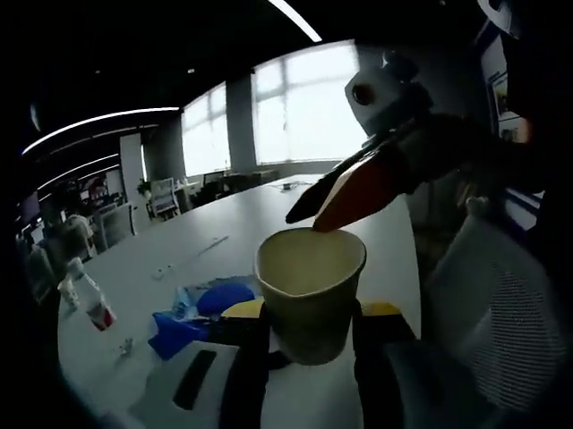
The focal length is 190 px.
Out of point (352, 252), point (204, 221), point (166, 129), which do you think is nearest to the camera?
point (352, 252)

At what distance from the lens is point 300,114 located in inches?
93.35

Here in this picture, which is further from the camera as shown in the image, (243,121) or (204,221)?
(243,121)

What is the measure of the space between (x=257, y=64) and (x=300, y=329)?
353.9cm

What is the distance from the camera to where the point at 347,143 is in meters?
2.263

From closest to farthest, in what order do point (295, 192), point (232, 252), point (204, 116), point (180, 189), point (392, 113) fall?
1. point (392, 113)
2. point (232, 252)
3. point (295, 192)
4. point (180, 189)
5. point (204, 116)

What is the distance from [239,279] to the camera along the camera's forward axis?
1.184 feet

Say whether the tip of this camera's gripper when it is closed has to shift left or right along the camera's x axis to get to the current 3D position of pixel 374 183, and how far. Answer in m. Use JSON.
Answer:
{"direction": "right", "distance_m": 0.048}

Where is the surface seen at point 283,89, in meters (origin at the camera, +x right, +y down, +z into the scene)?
(-0.318, -1.947, 2.326)

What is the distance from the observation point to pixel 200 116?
3143 millimetres

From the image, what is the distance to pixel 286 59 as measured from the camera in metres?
2.110

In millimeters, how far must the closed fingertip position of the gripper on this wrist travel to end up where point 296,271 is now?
16

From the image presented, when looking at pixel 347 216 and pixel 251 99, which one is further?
pixel 251 99

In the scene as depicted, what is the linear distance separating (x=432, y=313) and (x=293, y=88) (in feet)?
9.602

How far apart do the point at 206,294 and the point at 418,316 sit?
0.375 meters

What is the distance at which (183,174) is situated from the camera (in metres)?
3.777

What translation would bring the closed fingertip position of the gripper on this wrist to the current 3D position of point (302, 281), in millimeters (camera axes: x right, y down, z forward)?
(1, -7, 5)

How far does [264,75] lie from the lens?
2339 millimetres

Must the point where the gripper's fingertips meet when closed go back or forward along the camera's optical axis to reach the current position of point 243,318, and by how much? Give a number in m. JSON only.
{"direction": "back", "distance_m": 0.037}

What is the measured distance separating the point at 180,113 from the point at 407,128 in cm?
509.2

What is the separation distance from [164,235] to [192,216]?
0.250 meters

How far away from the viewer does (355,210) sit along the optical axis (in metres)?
0.121

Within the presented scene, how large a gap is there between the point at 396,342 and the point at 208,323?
0.283 metres

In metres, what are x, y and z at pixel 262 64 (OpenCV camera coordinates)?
(-0.692, -2.568, 2.282)

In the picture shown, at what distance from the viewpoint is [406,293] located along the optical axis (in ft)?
0.952

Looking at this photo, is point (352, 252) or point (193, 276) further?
point (193, 276)

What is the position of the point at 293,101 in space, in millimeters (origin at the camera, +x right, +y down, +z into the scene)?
(-165, -1709, 2334)
